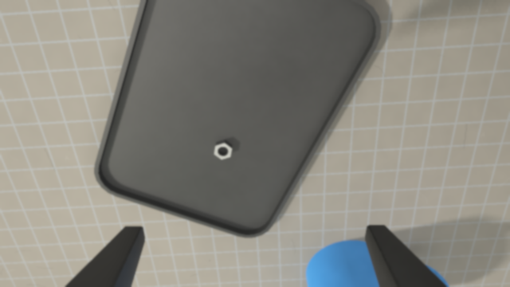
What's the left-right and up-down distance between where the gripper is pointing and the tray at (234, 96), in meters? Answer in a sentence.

Adjust 0.015 metres to the left and 0.001 metres up.

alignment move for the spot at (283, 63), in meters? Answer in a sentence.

Jog 0.021 metres to the right and 0.026 metres up.

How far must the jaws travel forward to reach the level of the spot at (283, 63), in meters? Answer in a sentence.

It's 0.147 metres.

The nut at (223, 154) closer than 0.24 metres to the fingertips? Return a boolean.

true

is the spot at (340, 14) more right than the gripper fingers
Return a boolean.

true

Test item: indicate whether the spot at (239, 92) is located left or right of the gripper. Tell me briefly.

From what I can see, left.

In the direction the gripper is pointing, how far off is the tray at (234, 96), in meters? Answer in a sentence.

That'd be 0.146 metres.

